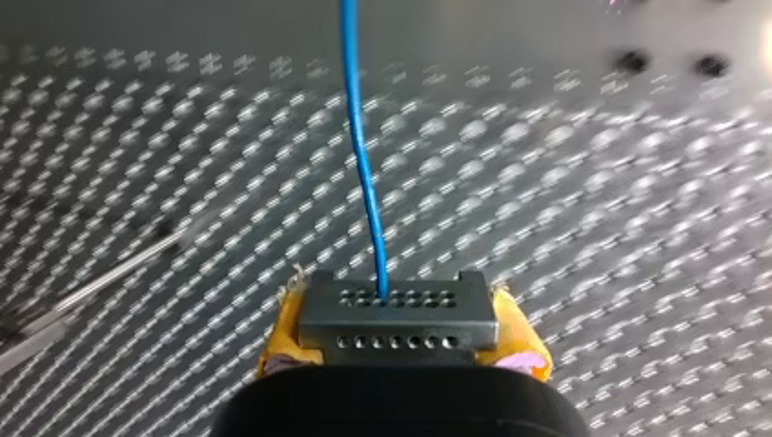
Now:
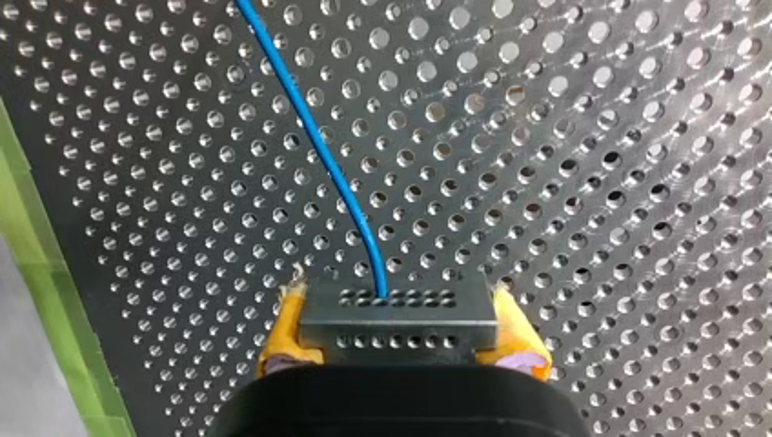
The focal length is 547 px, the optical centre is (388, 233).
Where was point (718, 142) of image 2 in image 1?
out of view
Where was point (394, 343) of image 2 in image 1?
moved
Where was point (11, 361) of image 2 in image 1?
out of view
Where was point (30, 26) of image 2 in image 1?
out of view
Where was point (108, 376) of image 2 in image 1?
out of view
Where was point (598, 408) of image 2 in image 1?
out of view
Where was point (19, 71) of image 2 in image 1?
out of view
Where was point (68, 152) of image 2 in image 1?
out of view
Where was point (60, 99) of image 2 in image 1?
out of view
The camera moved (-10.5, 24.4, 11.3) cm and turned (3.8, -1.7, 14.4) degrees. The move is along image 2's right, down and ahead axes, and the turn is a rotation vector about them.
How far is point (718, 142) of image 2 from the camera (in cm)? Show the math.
Match in image 1: out of view, so can't triangulate
Estimated depth ≈ 25.6 cm
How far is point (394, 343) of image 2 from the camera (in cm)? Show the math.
Match in image 1: it moved, so can't triangulate
Estimated depth ≈ 11.5 cm
